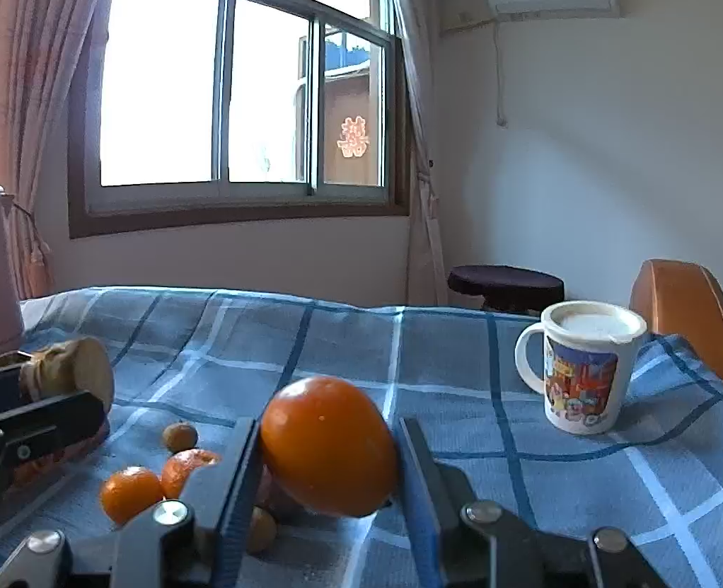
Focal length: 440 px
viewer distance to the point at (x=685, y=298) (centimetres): 100.7
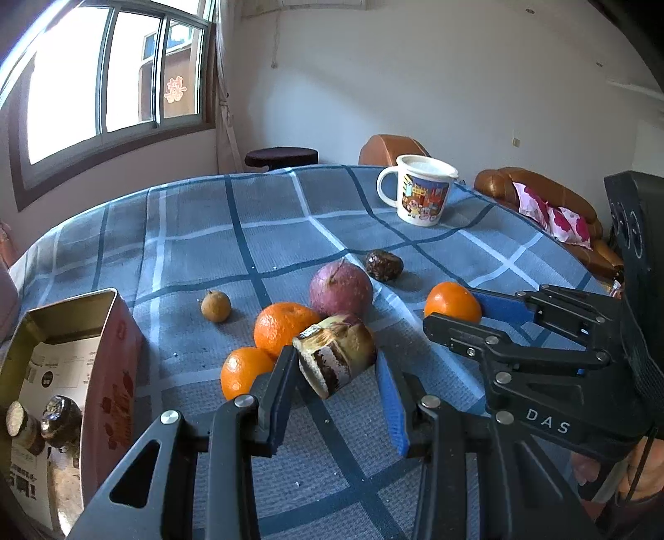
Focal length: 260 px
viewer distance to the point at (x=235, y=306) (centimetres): 20.8
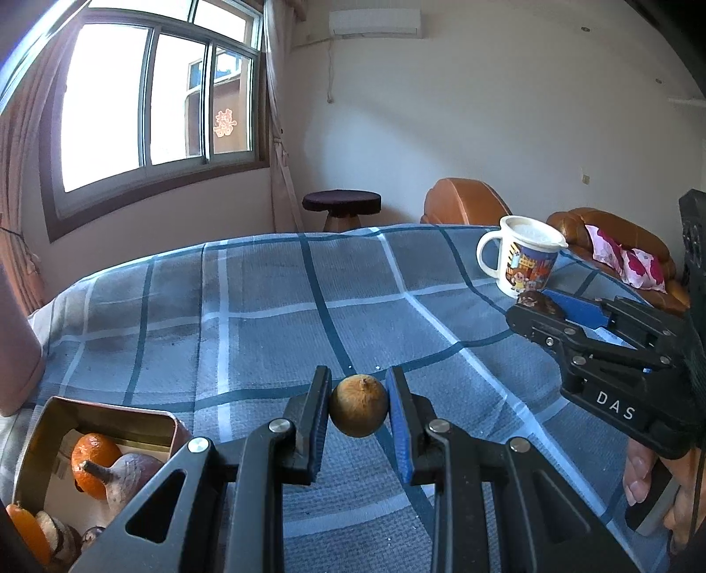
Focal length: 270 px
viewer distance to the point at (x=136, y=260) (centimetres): 27.6
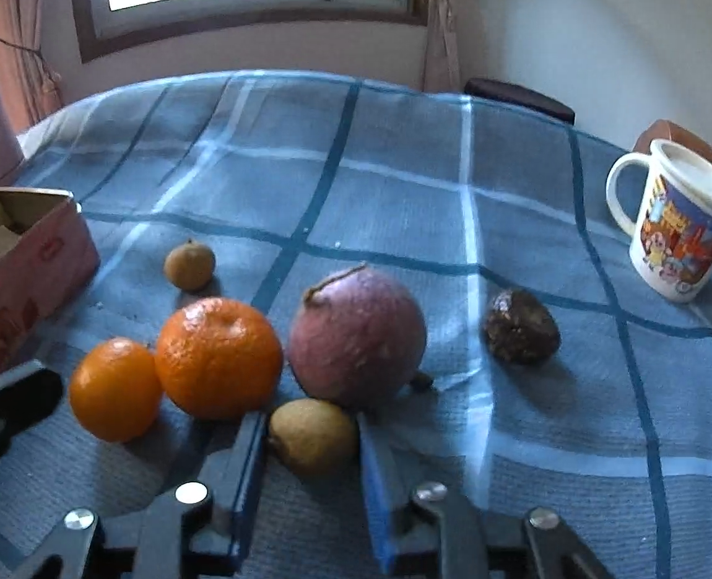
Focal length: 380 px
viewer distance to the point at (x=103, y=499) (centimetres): 9.8
